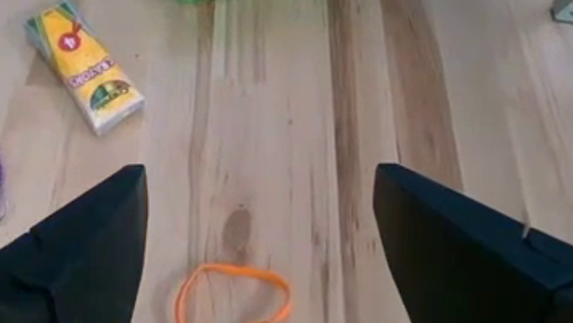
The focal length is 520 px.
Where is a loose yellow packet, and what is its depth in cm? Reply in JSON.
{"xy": [85, 69], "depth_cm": 34.1}
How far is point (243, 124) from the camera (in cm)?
35.5
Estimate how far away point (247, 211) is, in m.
0.327
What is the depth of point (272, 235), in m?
0.322
